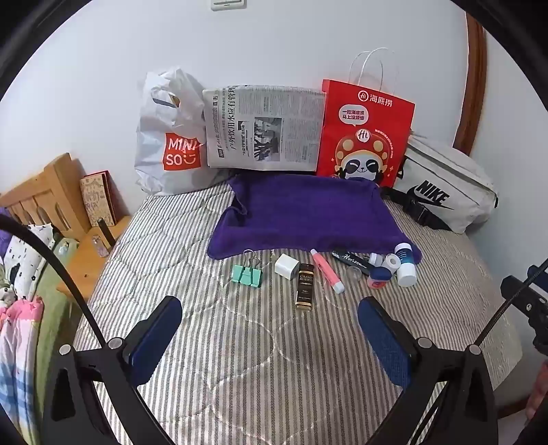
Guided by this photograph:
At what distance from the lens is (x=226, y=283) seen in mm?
308

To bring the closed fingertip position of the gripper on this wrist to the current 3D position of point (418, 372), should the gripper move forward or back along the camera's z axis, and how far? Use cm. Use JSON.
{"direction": "back", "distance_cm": 8.1}

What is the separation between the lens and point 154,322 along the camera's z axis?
76mm

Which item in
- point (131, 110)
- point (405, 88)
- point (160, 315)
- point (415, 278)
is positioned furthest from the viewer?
point (131, 110)

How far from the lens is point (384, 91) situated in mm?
404

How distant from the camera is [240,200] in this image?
1.352ft

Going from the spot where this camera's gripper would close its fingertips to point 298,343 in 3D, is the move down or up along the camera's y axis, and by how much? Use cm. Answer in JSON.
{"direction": "down", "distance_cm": 9.9}

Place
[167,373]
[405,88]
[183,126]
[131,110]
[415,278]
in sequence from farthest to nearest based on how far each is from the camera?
[131,110], [405,88], [183,126], [415,278], [167,373]

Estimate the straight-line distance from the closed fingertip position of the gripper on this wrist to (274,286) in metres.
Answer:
0.18

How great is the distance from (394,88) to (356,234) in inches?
17.74

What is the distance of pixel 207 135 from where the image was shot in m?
0.36

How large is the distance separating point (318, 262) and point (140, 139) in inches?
17.82

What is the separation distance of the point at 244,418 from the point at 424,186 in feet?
1.98

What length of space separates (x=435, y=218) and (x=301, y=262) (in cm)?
38.9

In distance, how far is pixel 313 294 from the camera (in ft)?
0.98

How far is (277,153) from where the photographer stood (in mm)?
453

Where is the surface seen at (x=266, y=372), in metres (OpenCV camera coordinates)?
(-0.004, 0.159, 0.213)

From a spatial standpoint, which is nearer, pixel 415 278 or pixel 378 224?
pixel 415 278

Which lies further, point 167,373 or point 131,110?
point 131,110

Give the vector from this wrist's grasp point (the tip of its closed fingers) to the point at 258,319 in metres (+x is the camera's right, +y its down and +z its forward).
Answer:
(-0.015, 0.074, 0.136)

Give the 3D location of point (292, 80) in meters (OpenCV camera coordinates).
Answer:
(0.054, -0.383, 0.410)

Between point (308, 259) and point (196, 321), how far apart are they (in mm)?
200

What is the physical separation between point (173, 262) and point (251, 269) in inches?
5.51

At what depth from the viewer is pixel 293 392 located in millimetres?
194

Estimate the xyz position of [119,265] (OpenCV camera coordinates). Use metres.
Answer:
(-0.280, 0.052, 0.315)

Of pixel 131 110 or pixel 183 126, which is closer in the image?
pixel 183 126

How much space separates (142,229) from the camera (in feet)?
1.27
